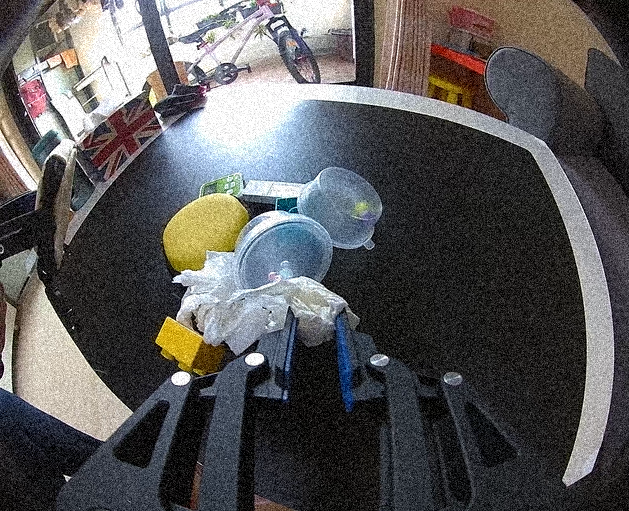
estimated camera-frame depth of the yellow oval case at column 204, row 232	15.7 centimeters
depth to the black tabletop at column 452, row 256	16.3 centimeters
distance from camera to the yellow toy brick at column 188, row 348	11.2 centimeters
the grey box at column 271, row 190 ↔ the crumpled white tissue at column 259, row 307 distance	11.6 centimeters
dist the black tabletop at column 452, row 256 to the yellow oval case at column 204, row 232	18.3 centimeters
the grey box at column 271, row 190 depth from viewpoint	20.0 centimeters
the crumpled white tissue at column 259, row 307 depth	11.7 centimeters
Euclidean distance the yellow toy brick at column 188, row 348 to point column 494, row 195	28.9 centimeters
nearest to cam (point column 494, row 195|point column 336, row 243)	point column 336, row 243
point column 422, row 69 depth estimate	84.7 centimeters
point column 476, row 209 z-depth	18.5 centimeters
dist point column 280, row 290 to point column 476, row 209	19.0 centimeters
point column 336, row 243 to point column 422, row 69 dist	125.8 centimeters
